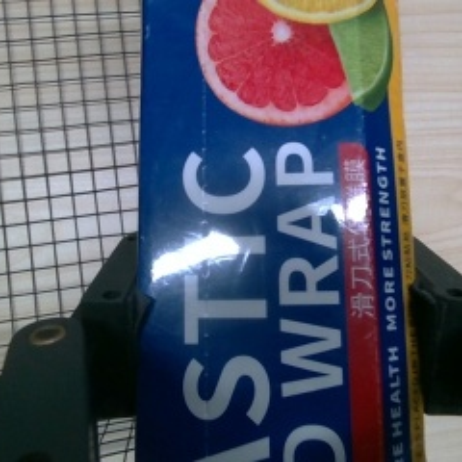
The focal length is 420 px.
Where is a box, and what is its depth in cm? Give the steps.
Location: (278, 378)
Edge pixels: (141, 231), (409, 231)
Span in the image = 409 - 141 = 268 px
True span ≈ 5.0 cm
Depth = focal length · true span / span in the image = 420 · 5.0 / 268 = 7.8 cm
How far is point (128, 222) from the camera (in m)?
0.238
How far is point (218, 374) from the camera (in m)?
0.073
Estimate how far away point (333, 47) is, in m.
0.082
